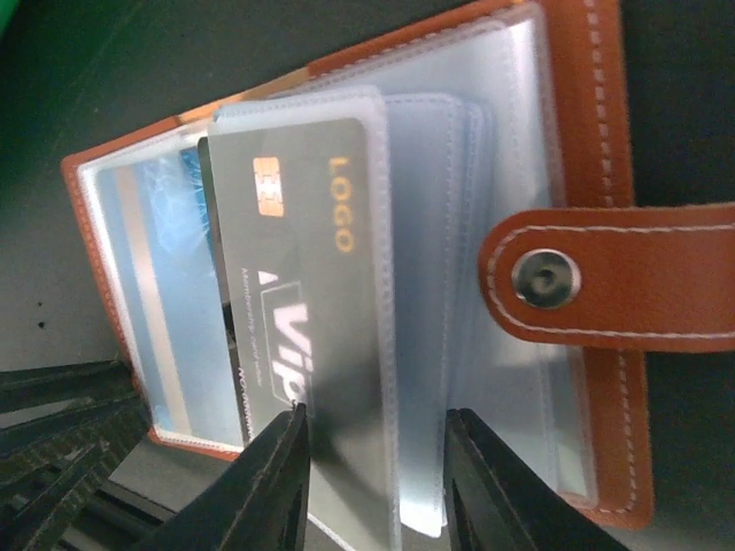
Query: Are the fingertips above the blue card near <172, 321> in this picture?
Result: No.
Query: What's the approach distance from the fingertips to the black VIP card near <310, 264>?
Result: I'd say 0.5 centimeters.
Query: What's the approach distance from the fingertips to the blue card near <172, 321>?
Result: I'd say 4.3 centimeters.
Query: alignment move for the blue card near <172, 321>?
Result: Translate 6.1 centimeters to the left and 0.1 centimeters up.
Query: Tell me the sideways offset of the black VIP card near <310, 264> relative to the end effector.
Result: Something like 1.3 centimeters to the left.
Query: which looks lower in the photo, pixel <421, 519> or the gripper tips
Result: Pixel <421, 519> is lower in the photo.
